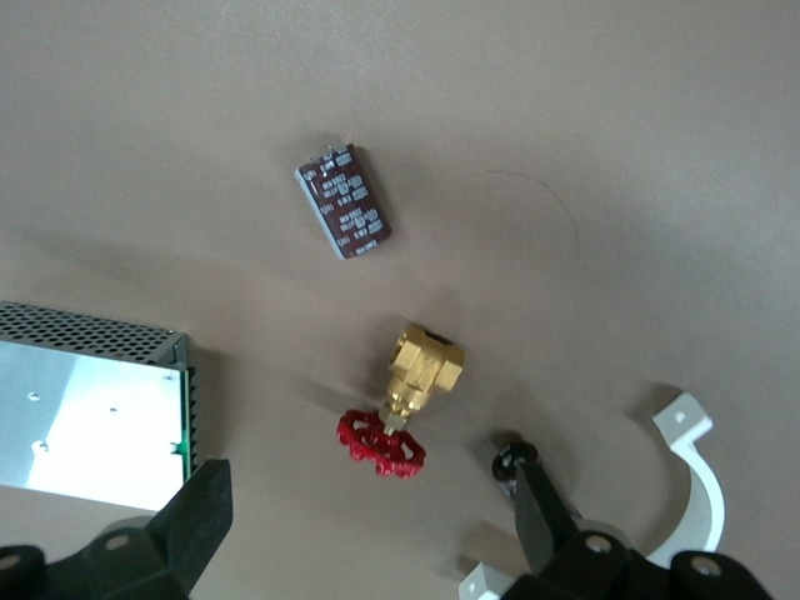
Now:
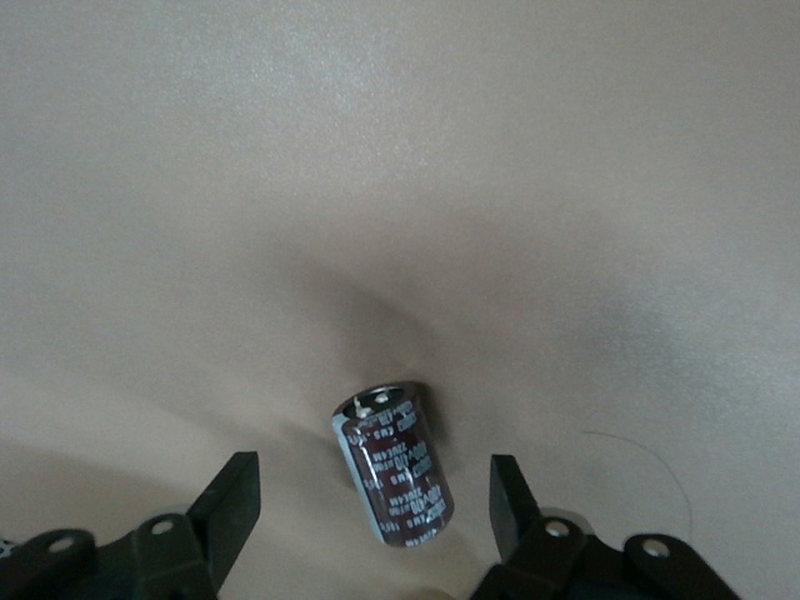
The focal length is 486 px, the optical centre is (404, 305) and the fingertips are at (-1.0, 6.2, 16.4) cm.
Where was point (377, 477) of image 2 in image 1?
[328, 202]
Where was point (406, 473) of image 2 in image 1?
[348, 196]
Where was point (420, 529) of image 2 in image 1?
[364, 239]
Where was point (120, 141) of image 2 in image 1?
out of view
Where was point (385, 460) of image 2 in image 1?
[331, 188]
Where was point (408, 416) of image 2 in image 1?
[344, 155]
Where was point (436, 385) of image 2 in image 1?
[372, 148]
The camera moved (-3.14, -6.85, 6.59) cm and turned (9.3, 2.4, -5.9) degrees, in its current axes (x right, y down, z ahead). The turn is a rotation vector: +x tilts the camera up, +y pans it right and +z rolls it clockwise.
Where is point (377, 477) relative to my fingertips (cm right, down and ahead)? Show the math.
In image 1: (328, 202)
Lens distortion: small
Without the rotation = (328, 202) rotated by (-9.3, -2.4, 5.9) degrees = (316, 274)
Parallax in y = 274 - 477 = -203 px
Pixels from centre = 274 - 305 = -31 px
Depth = (focal length * move down - pixels from centre * move ahead) / parallax = (486 * (-6.85) - (-31) * 6.59) / (-203) = (-3329.1 - (-204.29)) / (-203) = -3124.81 / (-203) = 15.4 cm
Right of the camera = (x - centre x) * depth / focal length = (377 - 404) * 15.4 / 486 = -0.9 cm
Down from the camera = (y - centre y) * depth / focal length = (477 - 305) * 15.4 / 486 = 5.5 cm
Offset = (right, down, depth) - fingertips = (-0.9, 5.5, 15.4) - (-1.0, 6.2, 16.4) = (0.1, -0.7, -1.0) cm
Would closing now pinch that exact spot? yes
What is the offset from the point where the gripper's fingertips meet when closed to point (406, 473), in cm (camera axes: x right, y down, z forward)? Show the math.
In image 1: (348, 196)
Lens distortion: small
Without the rotation = (348, 196) rotated by (-9.3, -2.4, 5.9) degrees = (336, 270)
Parallax in y = 270 - 473 = -203 px
Pixels from centre = 270 - 305 = -35 px
Depth = (focal length * move down - pixels from centre * move ahead) / parallax = (486 * (-6.85) - (-35) * 6.59) / (-203) = (-3329.1 - (-230.65)) / (-203) = -3098.45 / (-203) = 15.3 cm
Right of the camera = (x - centre x) * depth / focal length = (406 - 404) * 15.3 / 486 = 0.1 cm
Down from the camera = (y - centre y) * depth / focal length = (473 - 305) * 15.3 / 486 = 5.3 cm
Offset = (right, down, depth) - fingertips = (0.1, 5.3, 15.3) - (-1.0, 6.2, 16.4) = (1.1, -0.9, -1.1) cm
Would closing now pinch that exact spot? yes
